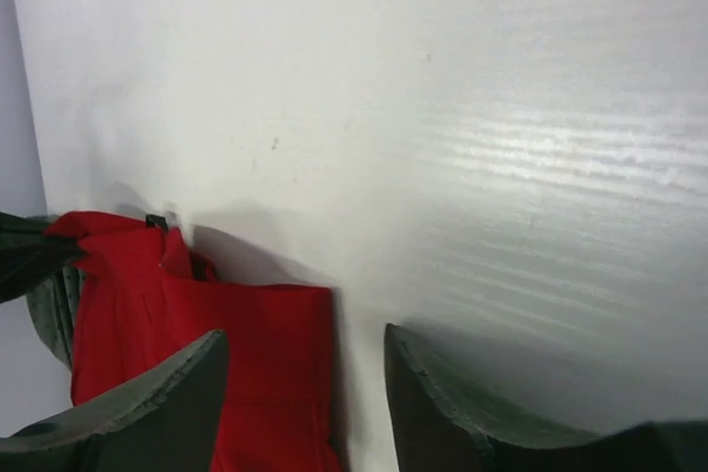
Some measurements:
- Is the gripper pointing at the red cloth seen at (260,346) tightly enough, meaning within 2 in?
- Yes
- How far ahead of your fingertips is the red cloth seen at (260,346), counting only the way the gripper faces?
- 15 mm
